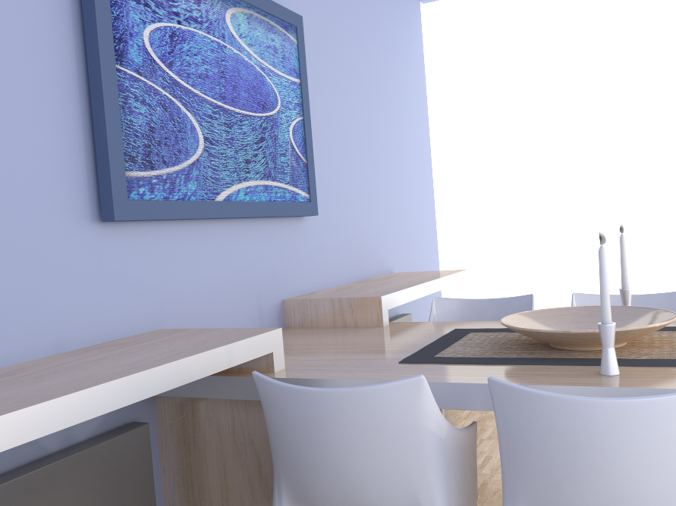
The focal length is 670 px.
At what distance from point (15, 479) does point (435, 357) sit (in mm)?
1138

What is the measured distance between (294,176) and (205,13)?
30.5 inches

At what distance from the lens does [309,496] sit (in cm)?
158

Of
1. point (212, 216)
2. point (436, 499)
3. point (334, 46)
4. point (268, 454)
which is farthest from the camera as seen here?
point (334, 46)

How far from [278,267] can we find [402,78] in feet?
6.66

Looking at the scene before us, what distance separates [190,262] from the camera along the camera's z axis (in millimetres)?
2356

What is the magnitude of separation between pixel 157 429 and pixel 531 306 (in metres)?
1.54

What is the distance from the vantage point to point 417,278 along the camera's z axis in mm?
3465

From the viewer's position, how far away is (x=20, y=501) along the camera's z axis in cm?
162

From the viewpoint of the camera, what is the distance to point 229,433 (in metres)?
2.04

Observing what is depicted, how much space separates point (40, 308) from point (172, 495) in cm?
76

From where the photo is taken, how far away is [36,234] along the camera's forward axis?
180 cm

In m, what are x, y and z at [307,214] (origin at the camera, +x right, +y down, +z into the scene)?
(-0.13, -0.17, 2.98)

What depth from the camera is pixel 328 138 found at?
3.37 m

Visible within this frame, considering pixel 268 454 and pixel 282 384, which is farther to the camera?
pixel 268 454

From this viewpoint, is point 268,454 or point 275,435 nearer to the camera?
point 275,435

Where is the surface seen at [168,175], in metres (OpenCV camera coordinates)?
(-0.55, -0.25, 2.18)

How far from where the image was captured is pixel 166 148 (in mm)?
2177

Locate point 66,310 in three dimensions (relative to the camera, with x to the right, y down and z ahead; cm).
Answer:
(-75, 16, 187)

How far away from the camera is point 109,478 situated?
187cm

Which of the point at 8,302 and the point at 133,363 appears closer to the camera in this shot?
the point at 133,363

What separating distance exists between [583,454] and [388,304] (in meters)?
1.52

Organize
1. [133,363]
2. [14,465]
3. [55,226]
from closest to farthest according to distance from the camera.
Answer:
[133,363] → [14,465] → [55,226]
